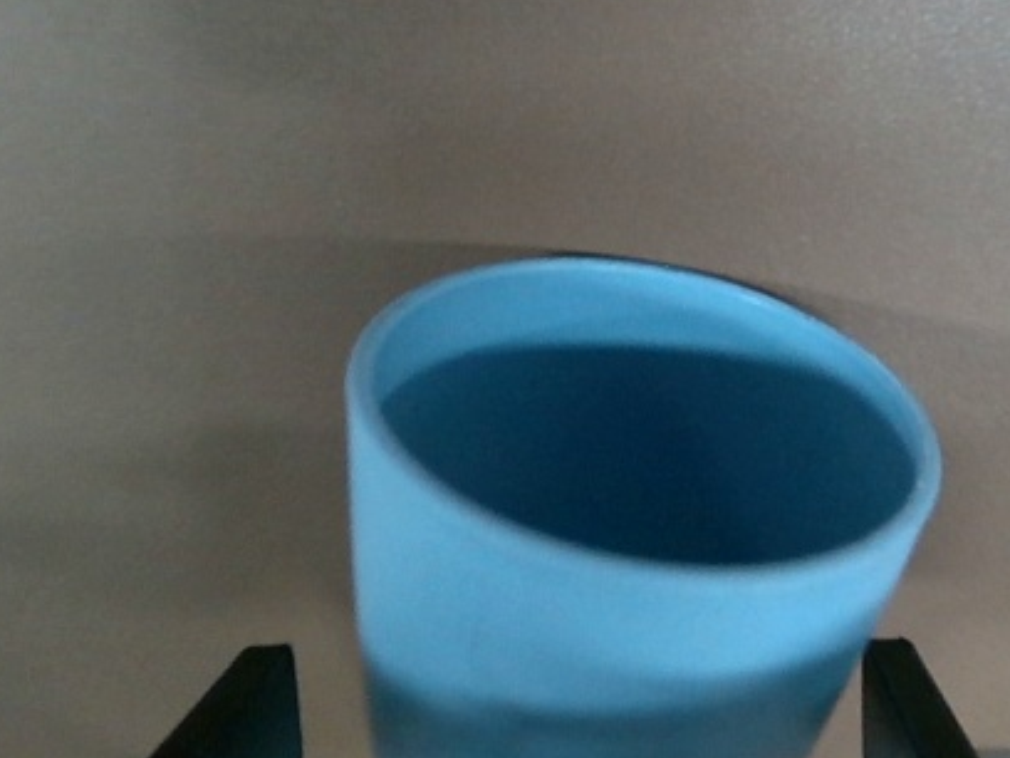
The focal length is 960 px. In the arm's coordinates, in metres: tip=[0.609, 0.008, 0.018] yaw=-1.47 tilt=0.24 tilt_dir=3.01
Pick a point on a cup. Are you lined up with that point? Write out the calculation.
Cup: pixel (647, 491)
Where the gripper would land: (581, 657)
Gap right in the picture ≈ 0.010 m
Gap up in the picture ≈ 0.024 m
Picture right, in the arm's axes = (cos(yaw), sin(yaw)) = (cos(-1.47), sin(-1.47)) = (0.101, -0.995)
Picture up, in the arm's axes = (-sin(yaw), cos(yaw)) = (0.995, 0.101)
Move = gap right × picture right + gap up × picture up = 0.010 × (0.101, -0.995) + 0.024 × (0.995, 0.101) = (0.025, -0.008) m
New position = tip + move = (0.609, 0.008) + (0.025, -0.008) = (0.634, 0.000) m
Distance to move = √(0.025² + (-0.008)²) = 0.026 m
Lined up (within 0.02 m)? 0.026 ≥ 0.02, so no
